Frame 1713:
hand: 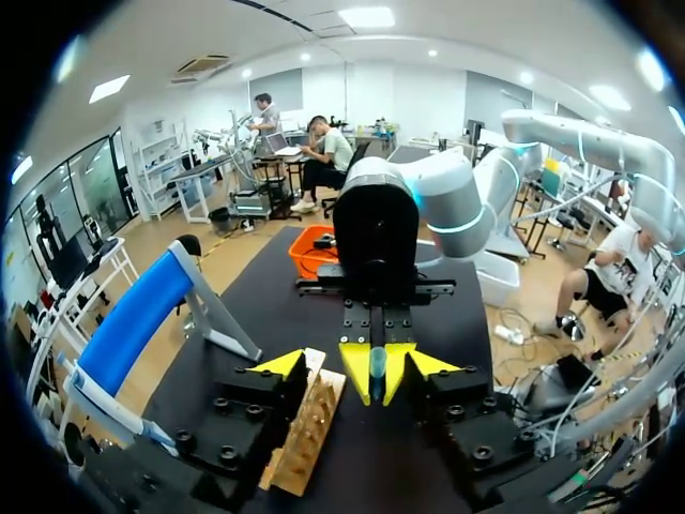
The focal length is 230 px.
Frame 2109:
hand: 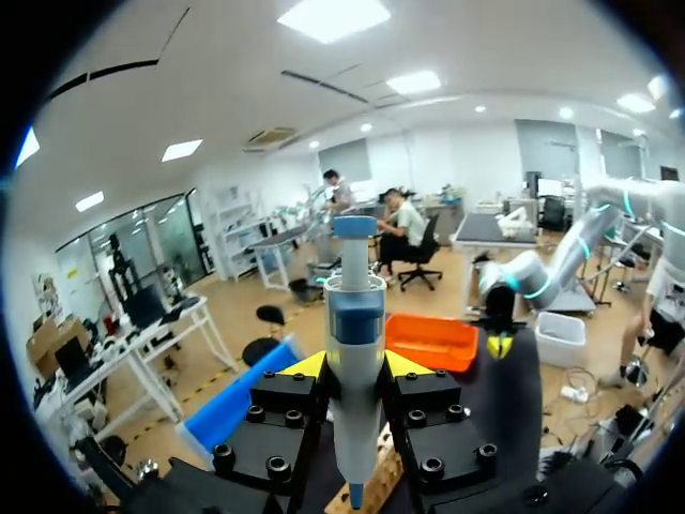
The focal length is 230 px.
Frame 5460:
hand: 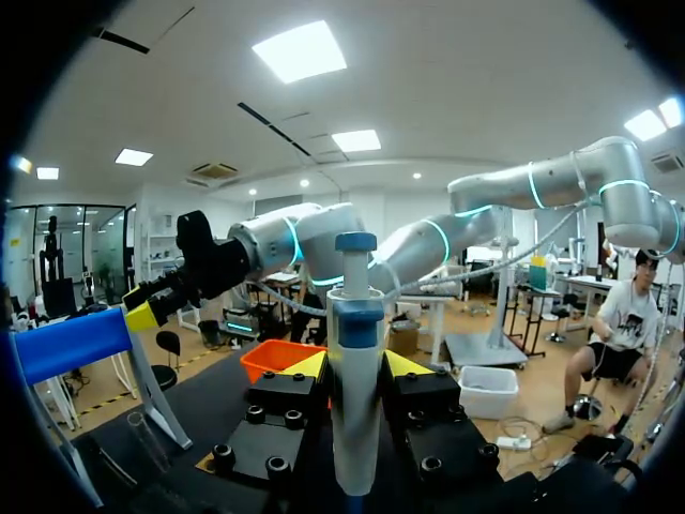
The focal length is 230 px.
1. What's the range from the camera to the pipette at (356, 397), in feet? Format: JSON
{"answer_ft": 0.3}
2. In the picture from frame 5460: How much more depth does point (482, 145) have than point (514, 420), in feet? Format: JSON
{"answer_ft": 5.3}
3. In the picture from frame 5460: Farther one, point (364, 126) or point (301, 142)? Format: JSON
{"answer": "point (301, 142)"}
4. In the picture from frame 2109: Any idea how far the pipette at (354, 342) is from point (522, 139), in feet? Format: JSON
{"answer_ft": 18.5}
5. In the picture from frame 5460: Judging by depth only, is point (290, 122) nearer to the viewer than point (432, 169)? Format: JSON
{"answer": true}
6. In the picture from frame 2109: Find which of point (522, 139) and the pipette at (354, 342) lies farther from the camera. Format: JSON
{"answer": "point (522, 139)"}
